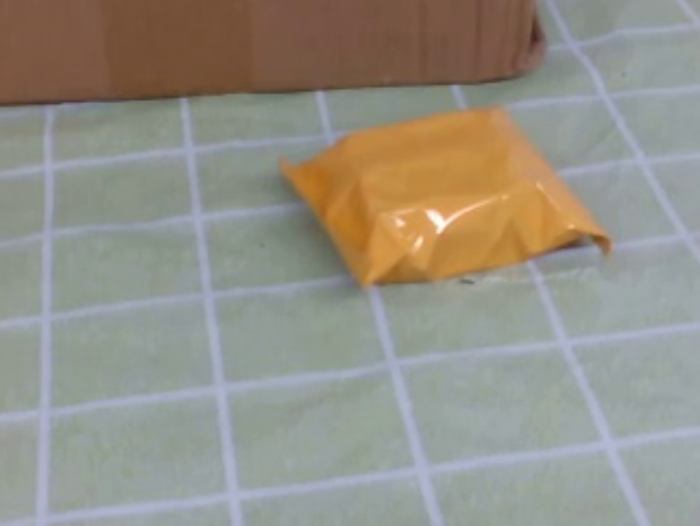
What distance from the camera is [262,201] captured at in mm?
425

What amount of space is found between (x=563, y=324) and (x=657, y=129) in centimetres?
10.7

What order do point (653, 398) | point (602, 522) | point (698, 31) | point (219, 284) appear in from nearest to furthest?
point (602, 522), point (653, 398), point (219, 284), point (698, 31)

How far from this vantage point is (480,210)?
0.380 meters

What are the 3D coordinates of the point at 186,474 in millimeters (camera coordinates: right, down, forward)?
(-42, 54, 333)

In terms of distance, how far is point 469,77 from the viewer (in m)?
0.475

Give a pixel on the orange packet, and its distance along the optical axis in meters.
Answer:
[445,190], 0.382 meters

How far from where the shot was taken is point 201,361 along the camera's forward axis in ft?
1.202

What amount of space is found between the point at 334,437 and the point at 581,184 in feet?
0.446

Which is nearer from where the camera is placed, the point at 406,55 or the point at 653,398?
the point at 653,398

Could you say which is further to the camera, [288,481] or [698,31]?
[698,31]

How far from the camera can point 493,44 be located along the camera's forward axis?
1.530 ft

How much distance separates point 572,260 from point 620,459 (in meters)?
0.081

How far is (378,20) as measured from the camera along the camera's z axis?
0.458 metres

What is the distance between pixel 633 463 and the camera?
0.333 metres

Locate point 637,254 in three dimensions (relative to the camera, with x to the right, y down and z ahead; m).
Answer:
(0.085, -0.002, 0.400)

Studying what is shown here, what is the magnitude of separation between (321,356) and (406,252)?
0.038m

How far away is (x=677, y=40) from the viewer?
0.498 metres
